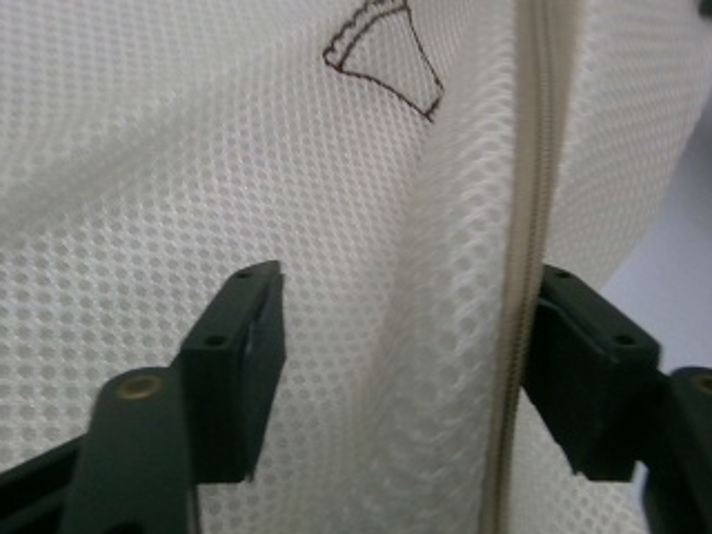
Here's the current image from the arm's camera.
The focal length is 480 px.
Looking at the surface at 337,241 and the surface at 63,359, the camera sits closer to the surface at 63,359.
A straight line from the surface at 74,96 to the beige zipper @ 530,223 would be 13 centimeters long.
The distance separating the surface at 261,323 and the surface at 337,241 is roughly 8 centimeters.
